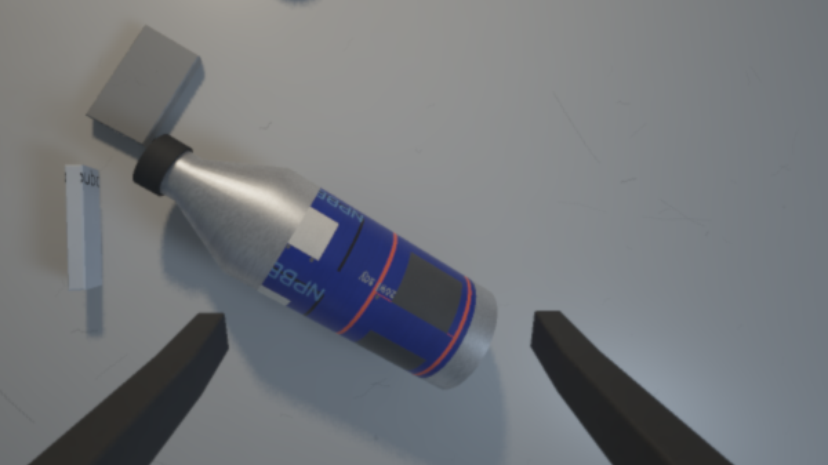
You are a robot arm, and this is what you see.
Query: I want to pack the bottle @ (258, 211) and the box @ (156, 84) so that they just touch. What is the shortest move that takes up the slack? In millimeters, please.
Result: 18 millimeters
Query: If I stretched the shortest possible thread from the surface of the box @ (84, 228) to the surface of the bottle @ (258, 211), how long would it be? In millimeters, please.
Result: 29 millimeters
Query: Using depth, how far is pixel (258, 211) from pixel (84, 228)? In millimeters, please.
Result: 100 millimeters
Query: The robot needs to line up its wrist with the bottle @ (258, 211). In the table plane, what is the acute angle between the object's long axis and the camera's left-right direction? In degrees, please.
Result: 31 degrees
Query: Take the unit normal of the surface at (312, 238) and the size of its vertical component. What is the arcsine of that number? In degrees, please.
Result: 80 degrees
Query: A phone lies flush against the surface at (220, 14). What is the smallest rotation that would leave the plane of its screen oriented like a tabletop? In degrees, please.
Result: 0 degrees
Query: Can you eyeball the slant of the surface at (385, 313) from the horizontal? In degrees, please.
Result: 16 degrees
